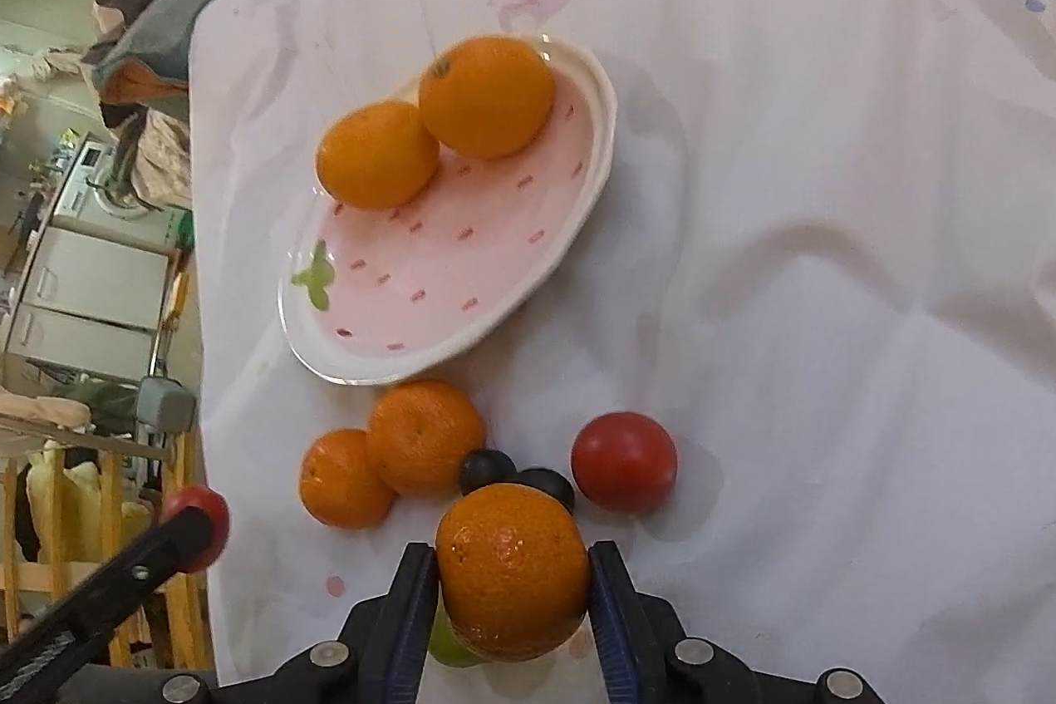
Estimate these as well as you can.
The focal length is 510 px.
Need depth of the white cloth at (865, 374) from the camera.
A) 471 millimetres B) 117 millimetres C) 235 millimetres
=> B)
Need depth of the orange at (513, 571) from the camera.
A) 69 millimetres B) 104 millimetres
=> B)
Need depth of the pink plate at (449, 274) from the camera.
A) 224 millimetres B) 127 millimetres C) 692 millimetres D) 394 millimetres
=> A)
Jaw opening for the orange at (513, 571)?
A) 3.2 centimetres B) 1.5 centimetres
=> A)
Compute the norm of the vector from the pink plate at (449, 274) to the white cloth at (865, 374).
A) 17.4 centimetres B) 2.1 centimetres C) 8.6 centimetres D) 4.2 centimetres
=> A)
